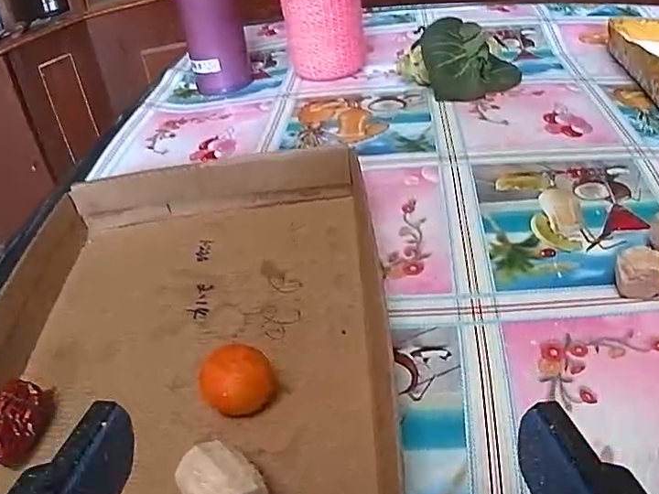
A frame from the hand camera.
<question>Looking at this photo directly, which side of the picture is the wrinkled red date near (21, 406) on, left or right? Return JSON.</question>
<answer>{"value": "left"}</answer>
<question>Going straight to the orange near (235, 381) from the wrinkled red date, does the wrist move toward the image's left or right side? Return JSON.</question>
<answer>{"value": "right"}</answer>
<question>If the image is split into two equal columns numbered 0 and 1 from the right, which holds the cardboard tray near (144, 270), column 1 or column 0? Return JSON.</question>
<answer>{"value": "column 1"}</answer>
